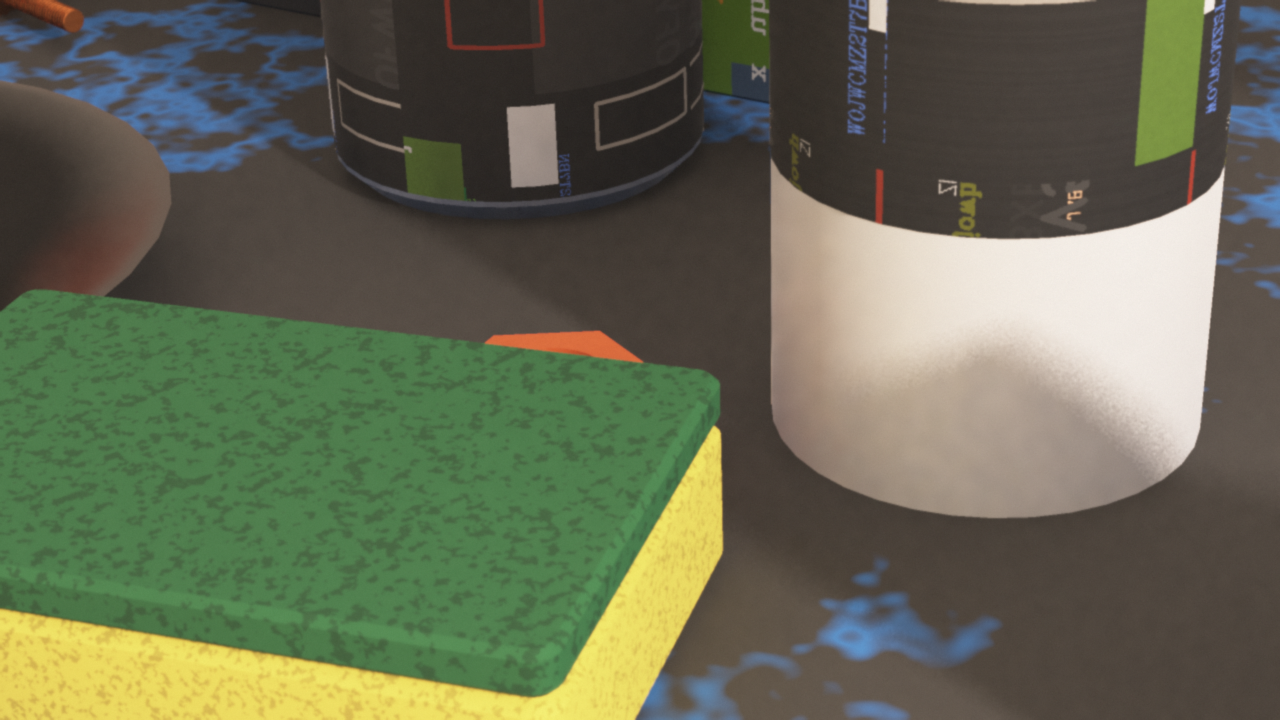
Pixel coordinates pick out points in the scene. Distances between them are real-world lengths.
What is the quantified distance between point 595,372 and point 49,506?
0.07m

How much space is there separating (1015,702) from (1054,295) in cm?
5.2

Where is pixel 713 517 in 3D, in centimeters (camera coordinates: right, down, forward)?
(0.9, 1.9, 28.4)

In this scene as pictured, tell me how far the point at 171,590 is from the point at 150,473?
2.5cm

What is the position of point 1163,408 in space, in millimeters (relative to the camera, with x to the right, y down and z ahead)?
(69, 6, 301)

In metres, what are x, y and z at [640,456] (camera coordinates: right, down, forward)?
(0.000, 0.011, 0.263)

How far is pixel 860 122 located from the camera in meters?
0.28

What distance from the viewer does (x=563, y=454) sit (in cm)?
26.4

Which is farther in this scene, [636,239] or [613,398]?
[636,239]

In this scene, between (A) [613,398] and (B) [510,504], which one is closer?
(B) [510,504]

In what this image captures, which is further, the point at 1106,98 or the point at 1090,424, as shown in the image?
the point at 1090,424

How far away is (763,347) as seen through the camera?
1.129ft

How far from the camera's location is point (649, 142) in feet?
1.27

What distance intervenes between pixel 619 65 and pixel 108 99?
12.0 cm

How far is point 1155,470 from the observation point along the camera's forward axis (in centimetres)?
30.5

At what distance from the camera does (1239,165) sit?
1.310 feet

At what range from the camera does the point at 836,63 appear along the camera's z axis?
0.923 ft

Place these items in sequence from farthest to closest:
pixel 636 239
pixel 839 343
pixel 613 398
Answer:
pixel 636 239, pixel 839 343, pixel 613 398

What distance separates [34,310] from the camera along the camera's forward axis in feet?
0.99

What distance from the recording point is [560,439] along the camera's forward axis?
0.27 metres

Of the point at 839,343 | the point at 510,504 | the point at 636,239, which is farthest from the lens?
the point at 636,239

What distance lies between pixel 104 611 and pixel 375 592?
30 mm

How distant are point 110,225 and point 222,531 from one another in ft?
0.39
